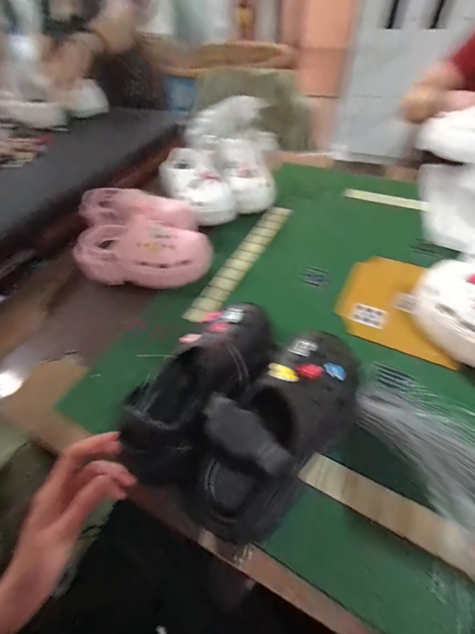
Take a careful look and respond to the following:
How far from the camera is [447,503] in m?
0.333

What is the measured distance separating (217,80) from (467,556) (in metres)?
1.776

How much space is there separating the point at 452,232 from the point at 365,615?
2.259ft

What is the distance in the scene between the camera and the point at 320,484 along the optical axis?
0.357m

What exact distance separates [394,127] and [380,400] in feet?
8.475

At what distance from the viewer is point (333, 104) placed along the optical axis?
2.304 metres

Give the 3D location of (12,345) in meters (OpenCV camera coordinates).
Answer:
(-0.436, 0.055, 0.574)

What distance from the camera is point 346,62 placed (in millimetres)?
2091

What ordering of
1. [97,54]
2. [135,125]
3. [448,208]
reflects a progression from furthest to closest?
[135,125] > [97,54] > [448,208]

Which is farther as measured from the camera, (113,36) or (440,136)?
(113,36)

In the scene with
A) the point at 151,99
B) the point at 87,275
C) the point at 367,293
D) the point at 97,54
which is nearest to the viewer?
the point at 367,293

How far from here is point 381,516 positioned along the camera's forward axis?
1.110 ft

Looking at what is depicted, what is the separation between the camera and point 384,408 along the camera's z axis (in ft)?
1.320

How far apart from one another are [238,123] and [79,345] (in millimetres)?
1098

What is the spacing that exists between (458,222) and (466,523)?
58.3cm

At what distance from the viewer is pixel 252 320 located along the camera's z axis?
416 mm

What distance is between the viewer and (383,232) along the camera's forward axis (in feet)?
2.346

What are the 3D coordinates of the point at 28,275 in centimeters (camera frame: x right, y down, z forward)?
(-46.8, -9.3, 66.4)

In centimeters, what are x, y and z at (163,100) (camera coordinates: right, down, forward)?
(-39.4, -115.5, 157.9)

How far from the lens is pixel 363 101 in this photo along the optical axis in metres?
2.220

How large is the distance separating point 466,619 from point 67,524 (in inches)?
15.09

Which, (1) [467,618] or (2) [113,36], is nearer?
(1) [467,618]
